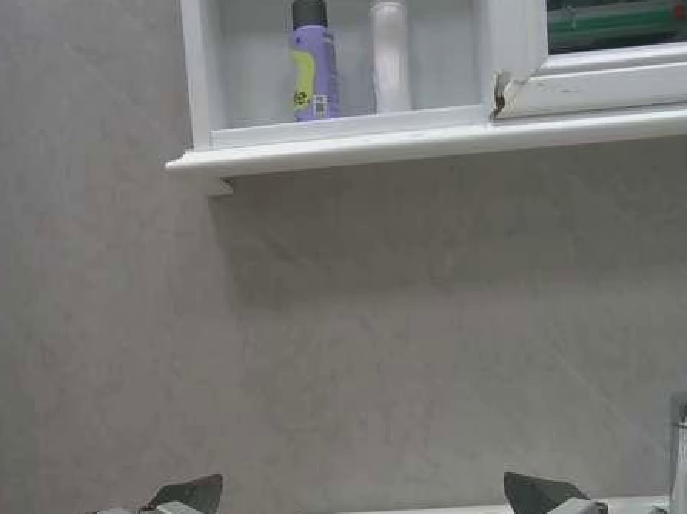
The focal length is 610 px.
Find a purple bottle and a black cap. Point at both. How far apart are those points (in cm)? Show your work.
Purple bottle: at (316, 96), depth ≈ 57.1 cm
Black cap: at (308, 11), depth ≈ 57.4 cm
Offset in the image plane ≈ 8.3 cm
Depth offset = 57.4 - 57.1 = 0.3 cm
Total distance = sqrt(offset in the image plane^2 + depth offset^2) = sqrt(8.3^2 + 0.3^2) = 8.3 cm
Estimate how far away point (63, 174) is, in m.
0.682
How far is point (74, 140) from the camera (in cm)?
67.7
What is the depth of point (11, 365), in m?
0.705
